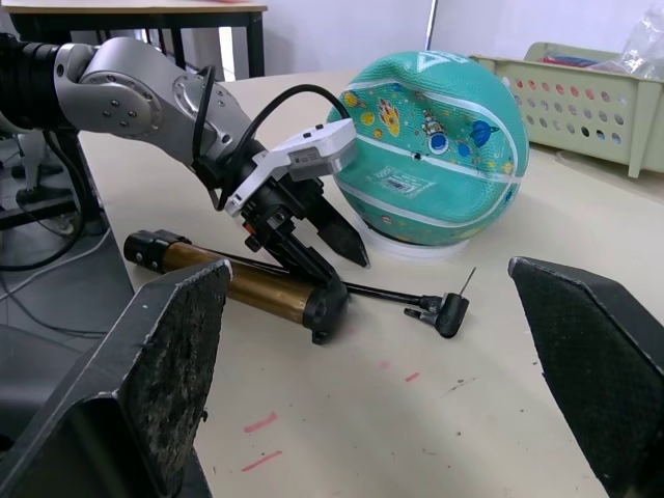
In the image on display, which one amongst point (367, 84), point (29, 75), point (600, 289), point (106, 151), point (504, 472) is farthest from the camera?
point (106, 151)

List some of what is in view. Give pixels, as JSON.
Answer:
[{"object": "needle", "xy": [468, 279]}]

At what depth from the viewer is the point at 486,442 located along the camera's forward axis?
22.1cm

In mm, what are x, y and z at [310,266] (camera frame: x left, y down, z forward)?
(15, 16, 294)

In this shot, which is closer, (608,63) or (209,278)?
(209,278)

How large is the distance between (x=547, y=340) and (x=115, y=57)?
29.3 cm

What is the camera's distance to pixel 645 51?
0.525 m

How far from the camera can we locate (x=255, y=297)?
0.291 metres

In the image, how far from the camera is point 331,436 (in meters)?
0.221

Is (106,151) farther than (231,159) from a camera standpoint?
Yes

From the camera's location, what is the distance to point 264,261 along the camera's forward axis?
0.337 metres

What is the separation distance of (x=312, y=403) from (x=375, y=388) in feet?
0.127

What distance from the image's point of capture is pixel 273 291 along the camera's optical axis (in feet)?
0.940

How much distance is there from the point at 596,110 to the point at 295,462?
549 mm

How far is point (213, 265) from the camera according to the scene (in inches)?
3.76

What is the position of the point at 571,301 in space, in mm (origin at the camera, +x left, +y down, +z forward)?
(-46, 11, 78)

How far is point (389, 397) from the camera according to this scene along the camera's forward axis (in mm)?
242

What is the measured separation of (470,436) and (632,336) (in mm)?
187
